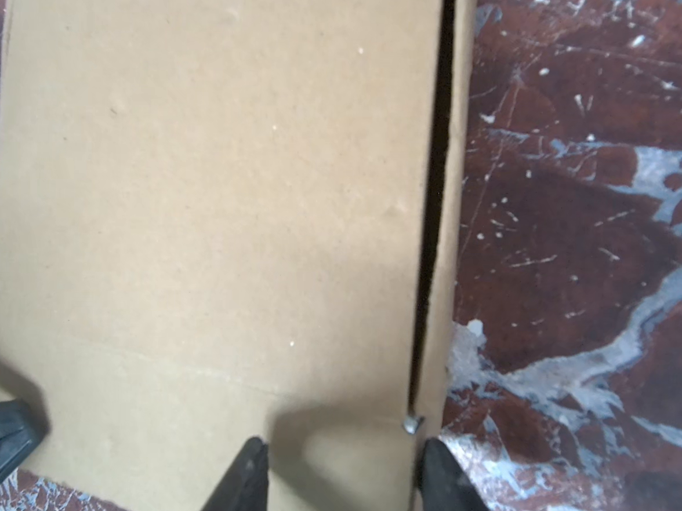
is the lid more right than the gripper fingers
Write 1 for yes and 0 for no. 0
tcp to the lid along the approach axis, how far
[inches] 1.8 in.
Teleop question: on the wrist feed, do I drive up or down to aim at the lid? Up.
